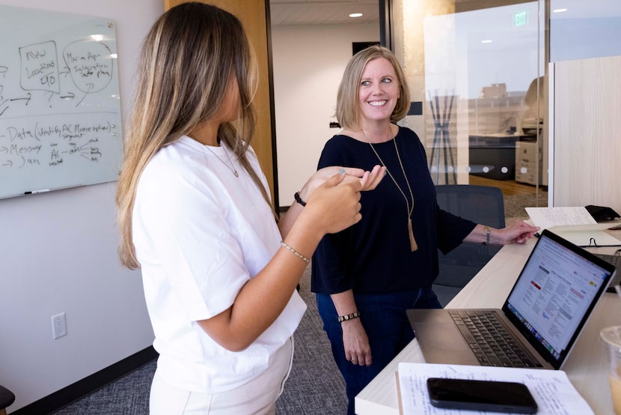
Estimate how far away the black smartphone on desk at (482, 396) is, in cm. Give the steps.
Edge pixels: (427, 391), (535, 399)
Actual span ≈ 16.9 cm
Span in the image = sqrt((535 - 427)^2 + (399 - 391)^2) = 108 px
Focal length ≈ 560 px
Depth = focal length * actual span / span in the image = 560 * 16.9 / 108 = 87.6 cm
